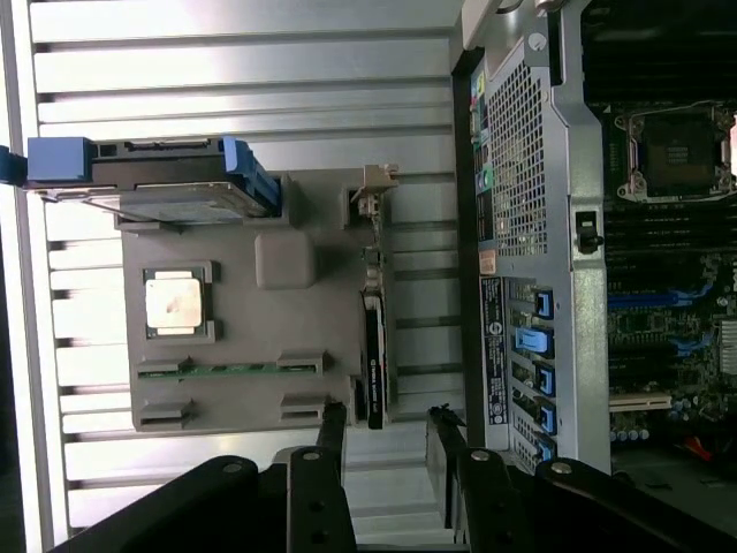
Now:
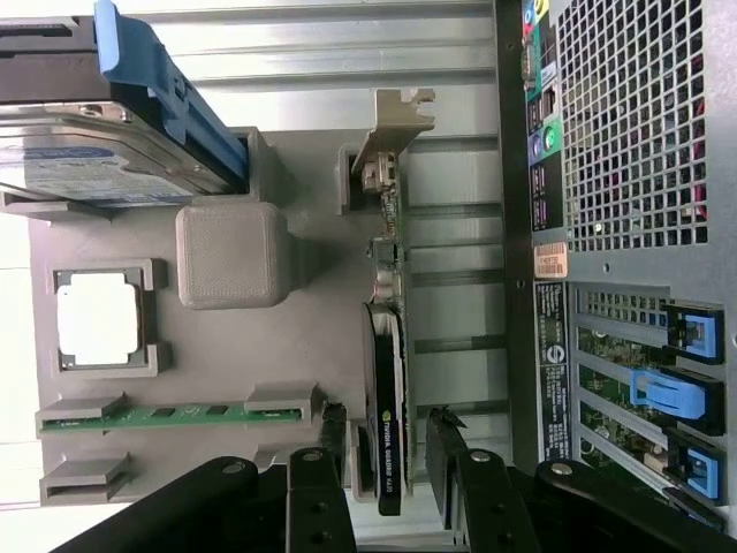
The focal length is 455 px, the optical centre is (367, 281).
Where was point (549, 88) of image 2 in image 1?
[485, 144]
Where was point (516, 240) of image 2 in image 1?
[467, 247]
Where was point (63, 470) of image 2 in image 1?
[151, 407]
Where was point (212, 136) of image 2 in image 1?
[264, 186]
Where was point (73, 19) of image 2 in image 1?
[207, 139]
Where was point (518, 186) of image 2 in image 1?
[468, 209]
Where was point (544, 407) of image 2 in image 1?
[487, 366]
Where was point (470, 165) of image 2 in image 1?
[436, 193]
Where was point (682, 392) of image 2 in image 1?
[537, 337]
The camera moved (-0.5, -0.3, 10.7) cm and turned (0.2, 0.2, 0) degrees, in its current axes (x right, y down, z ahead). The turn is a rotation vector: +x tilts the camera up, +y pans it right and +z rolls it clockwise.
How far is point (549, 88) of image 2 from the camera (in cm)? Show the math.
Same point in image 1: (485, 144)
Lens distortion: small
With the camera's turn undone = (485, 144) rotated by (-0.2, -0.2, 0) degrees = (483, 146)
Parallax in x = 483 - 549 = -66 px
Pixels from centre = 483 - 367 = 116 px
Depth = (focal length * move right - pixels from centre * move ahead) / parallax = (455 * (-0.5) - 116 * 10.7) / (-66) = (-227.5 - 1241.2) / (-66) = -1468.7 / (-66) = 22.3 cm
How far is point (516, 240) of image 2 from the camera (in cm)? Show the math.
Same point in image 1: (467, 247)
Lens distortion: small
With the camera's turn undone = (467, 247) rotated by (-0.2, -0.2, 0) degrees = (465, 249)
Parallax in x = 465 - 516 = -51 px
Pixels from centre = 465 - 367 = 98 px
Depth = (focal length * move right - pixels from centre * move ahead) / parallax = (455 * (-0.5) - 98 * 10.7) / (-51) = (-227.5 - 1048.6) / (-51) = -1276.1 / (-51) = 25.0 cm
